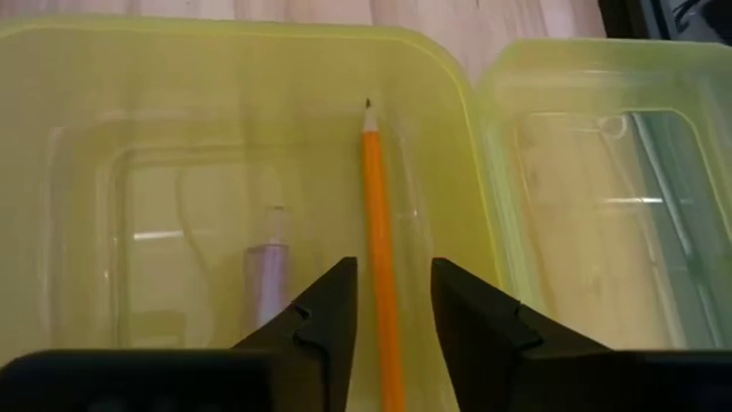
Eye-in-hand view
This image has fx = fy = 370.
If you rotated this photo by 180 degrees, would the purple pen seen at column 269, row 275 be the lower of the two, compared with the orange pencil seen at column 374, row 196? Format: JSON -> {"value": "no"}
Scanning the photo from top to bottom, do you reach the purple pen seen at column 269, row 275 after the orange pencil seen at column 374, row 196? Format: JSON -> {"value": "yes"}
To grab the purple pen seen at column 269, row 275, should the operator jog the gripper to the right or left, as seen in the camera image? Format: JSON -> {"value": "left"}
